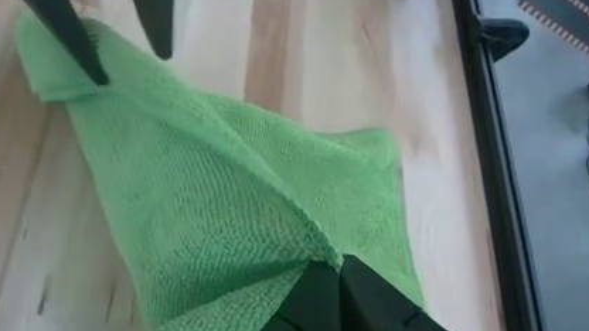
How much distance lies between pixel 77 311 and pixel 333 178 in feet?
0.522

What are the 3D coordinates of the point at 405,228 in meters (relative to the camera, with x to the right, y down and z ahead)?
(0.076, 0.044, 0.313)

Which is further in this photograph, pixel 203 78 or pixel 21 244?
pixel 203 78

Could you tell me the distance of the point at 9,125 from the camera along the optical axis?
0.201 meters

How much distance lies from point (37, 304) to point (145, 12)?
12.5cm

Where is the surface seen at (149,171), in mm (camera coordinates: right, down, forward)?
(-50, 2, 155)

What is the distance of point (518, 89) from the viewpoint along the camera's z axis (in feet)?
7.999

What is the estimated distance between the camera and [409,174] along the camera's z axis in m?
0.340

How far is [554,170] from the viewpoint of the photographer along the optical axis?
2.303 m

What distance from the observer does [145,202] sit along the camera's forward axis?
152 mm

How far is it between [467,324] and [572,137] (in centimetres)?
265.8

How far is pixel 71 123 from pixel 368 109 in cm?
20.7

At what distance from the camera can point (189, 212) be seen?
5.38 inches

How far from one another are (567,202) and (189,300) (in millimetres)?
2519

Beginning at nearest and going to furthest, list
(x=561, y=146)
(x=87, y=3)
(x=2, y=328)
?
(x=2, y=328) < (x=87, y=3) < (x=561, y=146)

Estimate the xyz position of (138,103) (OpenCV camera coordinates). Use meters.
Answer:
(-0.057, -0.022, 0.166)

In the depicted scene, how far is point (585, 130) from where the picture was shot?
8.757 feet

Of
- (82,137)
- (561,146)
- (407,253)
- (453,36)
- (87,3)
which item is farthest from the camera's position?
(561,146)

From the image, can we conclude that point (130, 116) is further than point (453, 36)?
No

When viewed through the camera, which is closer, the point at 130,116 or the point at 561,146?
the point at 130,116

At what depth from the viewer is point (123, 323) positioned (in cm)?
19.3

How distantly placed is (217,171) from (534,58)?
2976mm

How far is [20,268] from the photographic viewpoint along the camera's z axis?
0.591 feet
